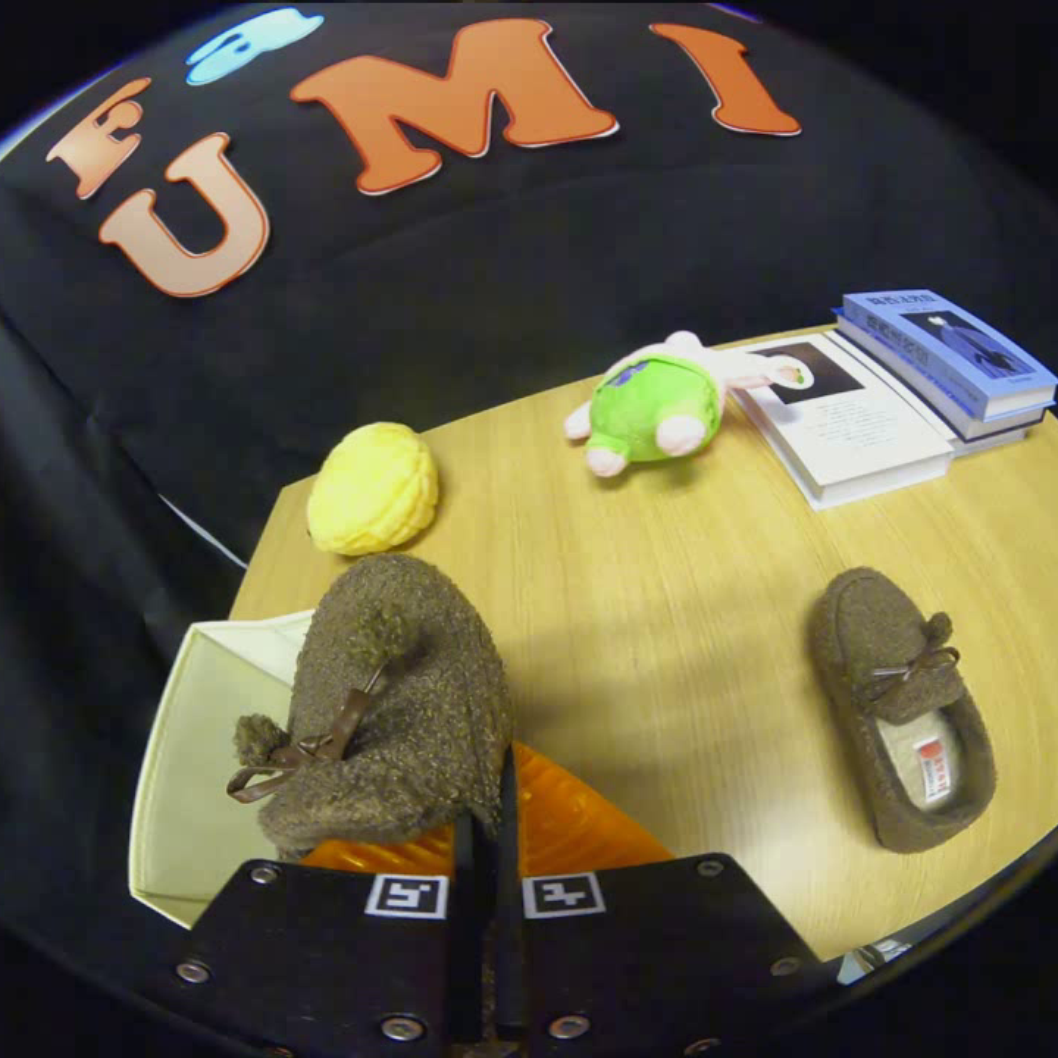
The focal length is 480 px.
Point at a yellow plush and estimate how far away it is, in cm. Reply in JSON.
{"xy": [373, 488], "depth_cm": 47.6}
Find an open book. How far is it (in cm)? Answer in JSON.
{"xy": [850, 426], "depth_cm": 35.1}
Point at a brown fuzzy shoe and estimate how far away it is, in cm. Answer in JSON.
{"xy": [394, 706], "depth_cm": 12.4}
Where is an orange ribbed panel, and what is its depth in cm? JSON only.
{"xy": [563, 830], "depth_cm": 8.9}
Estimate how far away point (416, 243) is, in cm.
51.9
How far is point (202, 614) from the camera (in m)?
0.851
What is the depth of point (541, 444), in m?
0.567
